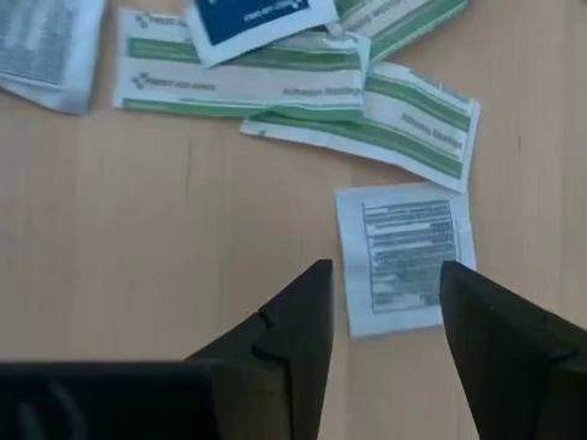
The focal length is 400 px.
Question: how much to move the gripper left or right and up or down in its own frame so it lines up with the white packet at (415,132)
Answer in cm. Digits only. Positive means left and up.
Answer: (-1.5, 3.4)

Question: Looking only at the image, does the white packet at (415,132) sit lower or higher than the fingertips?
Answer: higher

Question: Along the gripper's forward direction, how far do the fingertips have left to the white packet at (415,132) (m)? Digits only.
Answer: 0.056

